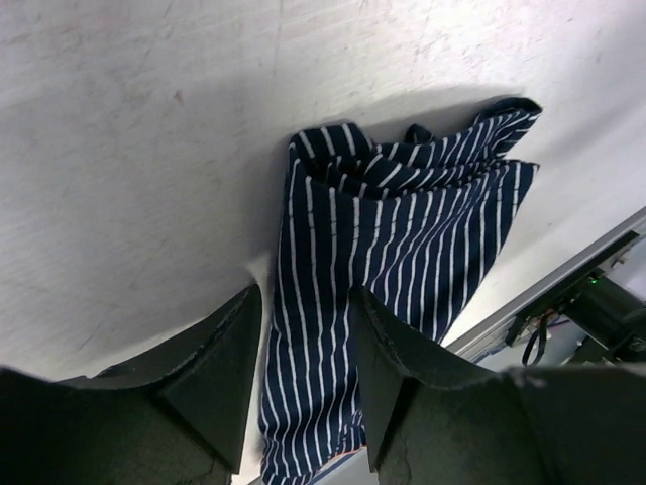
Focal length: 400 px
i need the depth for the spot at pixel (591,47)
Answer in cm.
17.4 centimetres
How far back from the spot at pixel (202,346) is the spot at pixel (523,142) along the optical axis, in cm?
10.3 centimetres
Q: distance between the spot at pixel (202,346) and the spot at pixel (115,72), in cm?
6.1 centimetres
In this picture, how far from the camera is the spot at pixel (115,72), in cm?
8.3 centimetres
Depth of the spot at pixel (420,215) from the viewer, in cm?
14.2 centimetres
